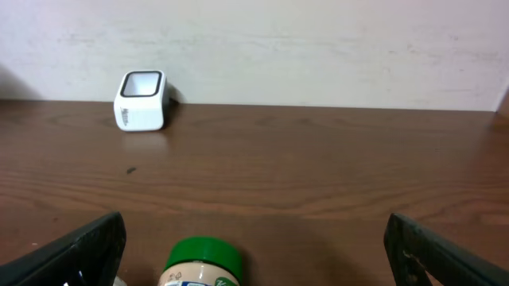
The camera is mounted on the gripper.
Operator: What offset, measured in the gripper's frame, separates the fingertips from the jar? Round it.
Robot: 4 cm to the left, 9 cm down, 7 cm forward
